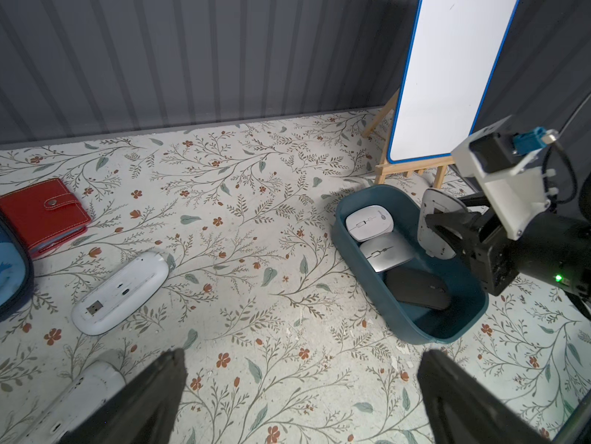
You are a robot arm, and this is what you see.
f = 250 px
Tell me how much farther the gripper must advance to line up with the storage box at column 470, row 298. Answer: 23.1 cm.
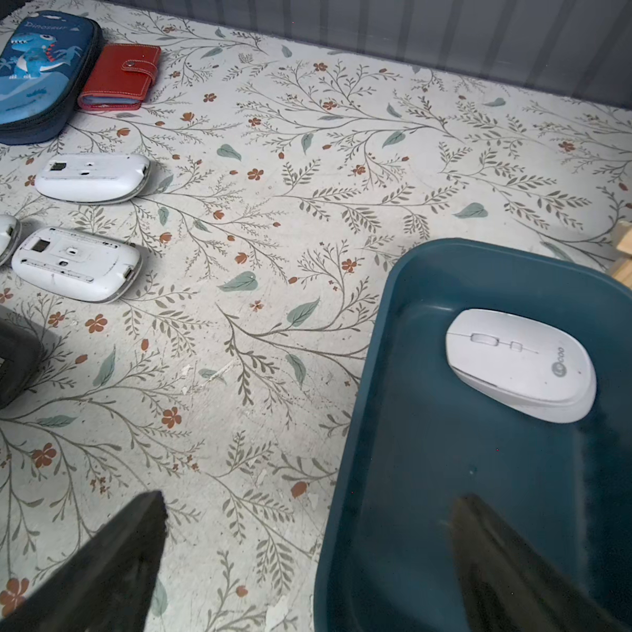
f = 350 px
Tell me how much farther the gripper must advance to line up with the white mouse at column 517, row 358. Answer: 13.2 cm.
